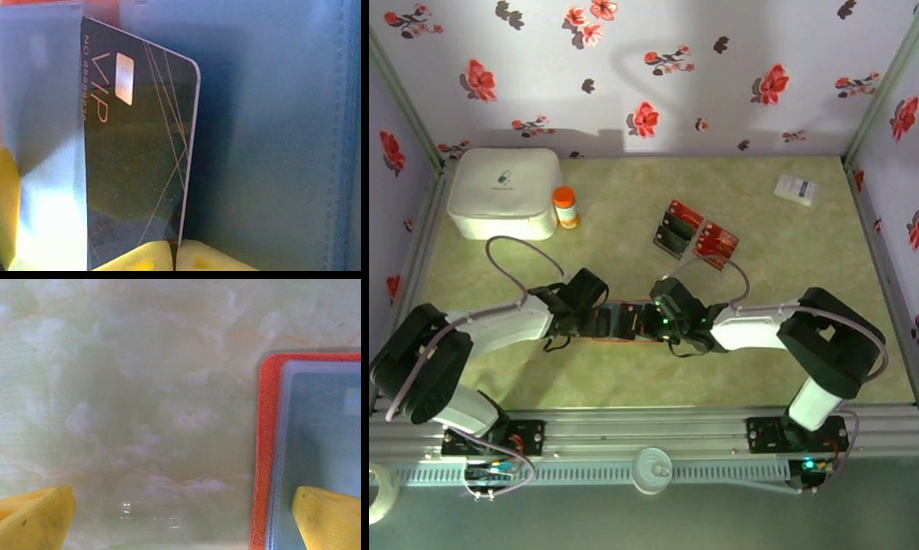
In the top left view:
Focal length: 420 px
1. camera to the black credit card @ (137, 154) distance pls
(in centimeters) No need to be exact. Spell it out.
Ten centimetres
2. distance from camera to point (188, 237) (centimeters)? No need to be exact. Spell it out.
Ten centimetres
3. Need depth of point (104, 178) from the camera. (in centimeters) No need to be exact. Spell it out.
Eleven centimetres
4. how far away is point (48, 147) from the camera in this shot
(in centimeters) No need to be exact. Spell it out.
Fourteen centimetres
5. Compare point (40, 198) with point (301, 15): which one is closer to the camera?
Point (301, 15)
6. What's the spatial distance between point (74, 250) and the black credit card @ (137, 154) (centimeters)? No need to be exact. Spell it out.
Six centimetres
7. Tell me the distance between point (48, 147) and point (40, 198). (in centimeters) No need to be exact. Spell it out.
Two centimetres
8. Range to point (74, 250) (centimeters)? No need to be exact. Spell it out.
Fourteen centimetres
